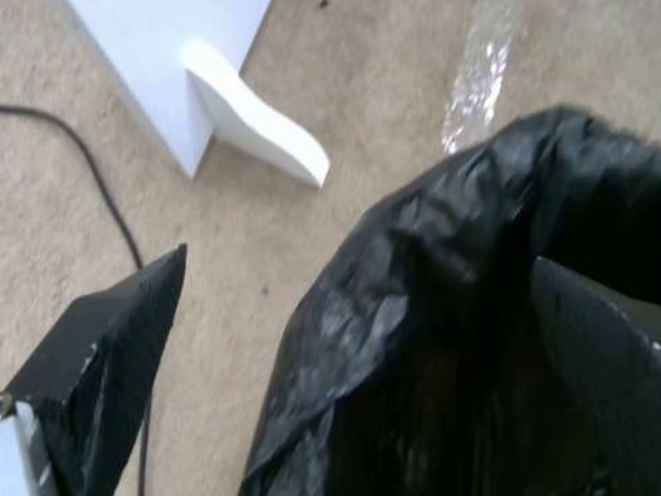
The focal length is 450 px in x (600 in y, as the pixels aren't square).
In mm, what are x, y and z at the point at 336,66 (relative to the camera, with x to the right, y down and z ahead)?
(7, -162, 537)

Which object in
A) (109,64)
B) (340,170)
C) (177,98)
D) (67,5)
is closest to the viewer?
(67,5)

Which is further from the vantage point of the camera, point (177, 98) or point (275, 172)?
point (275, 172)

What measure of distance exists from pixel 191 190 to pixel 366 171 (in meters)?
0.200

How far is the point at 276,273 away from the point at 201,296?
8.3cm

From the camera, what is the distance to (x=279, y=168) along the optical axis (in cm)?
49.9

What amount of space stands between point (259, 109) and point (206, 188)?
0.329 ft

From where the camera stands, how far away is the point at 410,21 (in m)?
0.540

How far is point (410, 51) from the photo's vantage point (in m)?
0.530

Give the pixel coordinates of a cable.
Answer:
[77,140]

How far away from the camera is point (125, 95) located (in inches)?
15.41

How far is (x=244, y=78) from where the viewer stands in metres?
0.546

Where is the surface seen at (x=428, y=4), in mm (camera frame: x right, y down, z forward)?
(117, -220, 544)

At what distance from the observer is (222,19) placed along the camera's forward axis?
47.3 centimetres

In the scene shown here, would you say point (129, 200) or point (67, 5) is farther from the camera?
point (129, 200)

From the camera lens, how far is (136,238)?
1.632 feet

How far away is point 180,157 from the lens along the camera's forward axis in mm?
462

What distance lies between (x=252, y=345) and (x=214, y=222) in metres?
0.114
